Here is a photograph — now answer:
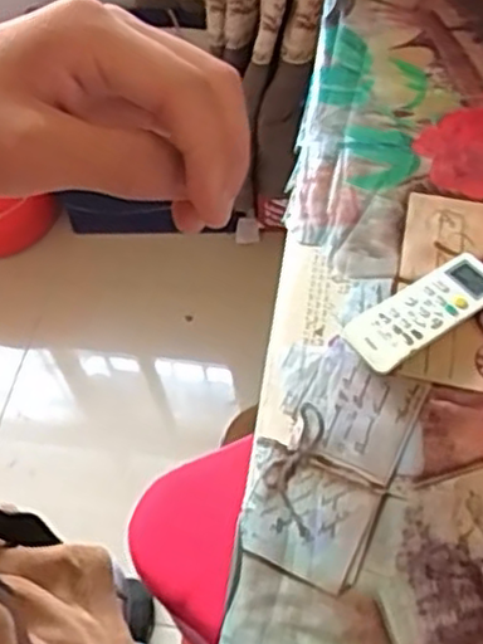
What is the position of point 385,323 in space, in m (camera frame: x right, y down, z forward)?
(0.107, 0.000, 0.609)

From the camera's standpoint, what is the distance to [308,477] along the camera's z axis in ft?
1.890

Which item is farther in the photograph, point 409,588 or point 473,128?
point 473,128

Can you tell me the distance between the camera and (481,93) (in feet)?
2.512

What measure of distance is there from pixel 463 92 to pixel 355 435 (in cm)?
37.5

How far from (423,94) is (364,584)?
45.7 cm

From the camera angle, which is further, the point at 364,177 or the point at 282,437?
the point at 364,177

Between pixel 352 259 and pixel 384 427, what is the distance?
14.6 cm

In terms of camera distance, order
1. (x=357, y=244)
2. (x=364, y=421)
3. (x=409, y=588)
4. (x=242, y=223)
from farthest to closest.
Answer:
(x=242, y=223)
(x=357, y=244)
(x=364, y=421)
(x=409, y=588)

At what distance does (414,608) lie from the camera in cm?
53.1

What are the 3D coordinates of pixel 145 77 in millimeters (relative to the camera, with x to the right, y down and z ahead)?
(-31, -78, 256)

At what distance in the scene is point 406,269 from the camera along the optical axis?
65.8cm

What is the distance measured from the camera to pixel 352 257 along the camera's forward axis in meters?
0.671

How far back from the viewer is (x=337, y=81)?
2.568ft

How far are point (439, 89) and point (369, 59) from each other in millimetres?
78

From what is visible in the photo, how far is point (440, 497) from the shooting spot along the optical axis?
562mm

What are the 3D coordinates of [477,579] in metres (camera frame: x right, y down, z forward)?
(0.148, 0.157, 0.536)

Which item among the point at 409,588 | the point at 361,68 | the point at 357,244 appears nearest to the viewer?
the point at 409,588

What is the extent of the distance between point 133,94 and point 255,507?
36.9 cm

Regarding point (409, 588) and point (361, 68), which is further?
point (361, 68)

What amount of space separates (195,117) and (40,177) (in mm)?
53

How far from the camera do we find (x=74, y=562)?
489 mm

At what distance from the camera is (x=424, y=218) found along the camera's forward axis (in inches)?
27.22
